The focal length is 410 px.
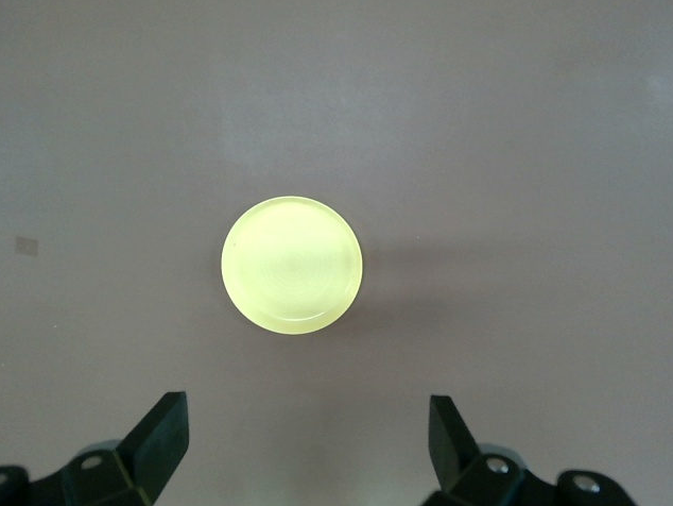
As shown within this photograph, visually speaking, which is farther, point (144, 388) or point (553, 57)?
point (144, 388)

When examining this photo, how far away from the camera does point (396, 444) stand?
603 mm

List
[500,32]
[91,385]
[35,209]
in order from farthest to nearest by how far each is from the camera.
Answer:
[91,385] → [35,209] → [500,32]

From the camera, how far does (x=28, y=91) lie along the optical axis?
1.713 ft

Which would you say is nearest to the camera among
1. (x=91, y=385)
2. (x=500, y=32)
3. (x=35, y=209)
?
(x=500, y=32)

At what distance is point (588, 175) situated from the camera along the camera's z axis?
53.7 centimetres

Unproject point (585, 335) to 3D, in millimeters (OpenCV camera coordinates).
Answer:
(352, 116, 574)

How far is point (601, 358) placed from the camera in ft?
1.901

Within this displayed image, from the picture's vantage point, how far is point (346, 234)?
1.787 ft

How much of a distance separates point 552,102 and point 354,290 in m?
0.353

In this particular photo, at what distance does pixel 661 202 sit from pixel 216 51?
2.022 ft

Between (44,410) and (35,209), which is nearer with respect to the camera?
(35,209)

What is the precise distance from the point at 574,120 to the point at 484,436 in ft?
1.495

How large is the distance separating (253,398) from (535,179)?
494mm

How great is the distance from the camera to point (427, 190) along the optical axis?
542 millimetres

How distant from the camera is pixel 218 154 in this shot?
53.5 cm

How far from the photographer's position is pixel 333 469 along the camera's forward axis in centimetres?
61.1

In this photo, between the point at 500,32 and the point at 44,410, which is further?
the point at 44,410

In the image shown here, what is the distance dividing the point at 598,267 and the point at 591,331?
0.301ft

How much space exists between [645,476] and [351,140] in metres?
0.658

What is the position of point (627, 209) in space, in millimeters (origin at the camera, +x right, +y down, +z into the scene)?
(392, -58, 544)

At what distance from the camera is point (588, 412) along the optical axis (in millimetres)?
592

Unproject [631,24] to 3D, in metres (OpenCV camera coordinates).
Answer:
(0.367, -0.284, 0.505)
